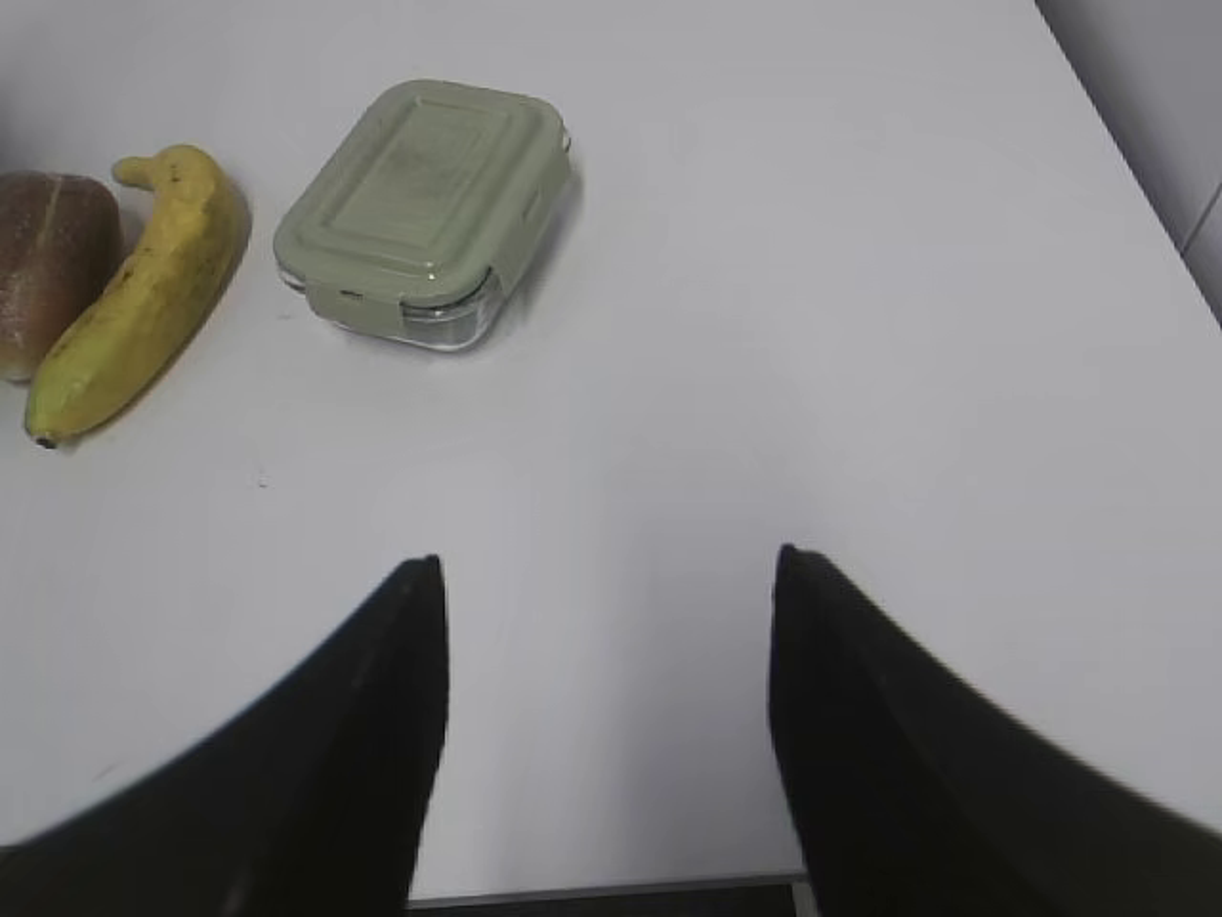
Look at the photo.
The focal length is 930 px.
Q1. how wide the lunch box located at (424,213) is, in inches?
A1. around 4.3 inches

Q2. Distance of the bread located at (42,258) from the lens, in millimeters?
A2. around 423 millimeters

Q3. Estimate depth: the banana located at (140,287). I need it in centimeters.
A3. around 42.8 centimeters

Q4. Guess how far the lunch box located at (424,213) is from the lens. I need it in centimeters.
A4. around 41.3 centimeters

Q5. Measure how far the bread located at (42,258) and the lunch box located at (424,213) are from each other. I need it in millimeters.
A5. around 174 millimeters

